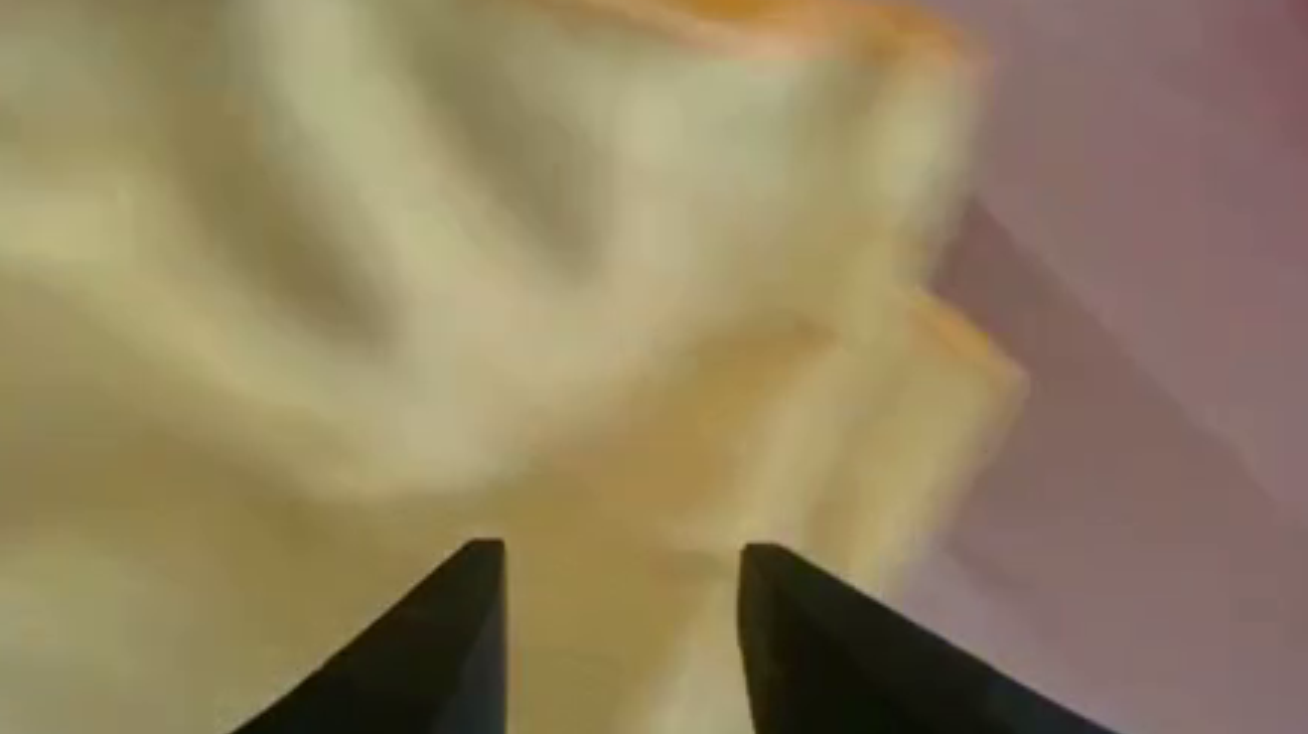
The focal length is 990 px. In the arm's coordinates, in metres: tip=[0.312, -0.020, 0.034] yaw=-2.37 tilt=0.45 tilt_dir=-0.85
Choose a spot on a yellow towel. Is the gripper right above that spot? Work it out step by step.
Yellow towel: at (342, 327)
Going straight down, the gripper lands at: (609, 563)
Error right in the image ≈ -0.041 m
Error up in the image ≈ 0.037 m
Image right, in the arm's axes = (cos(yaw), sin(yaw)) = (cos(-2.37), sin(-2.37)) = (-0.717, -0.697)
Image up, in the arm's axes = (-sin(yaw), cos(yaw)) = (0.697, -0.717)
Move = error right × image right + error up × image up = -0.041 × (-0.717, -0.697) + 0.037 × (0.697, -0.717) = (0.055, 0.002) m
New position = tip + move = (0.312, -0.020) + (0.055, 0.002) = (0.367, -0.018) m
Distance to move = √(0.055² + 0.002²) = 0.055 m
Lined up (within 0.02 m)? 0.055 ≥ 0.02, so no
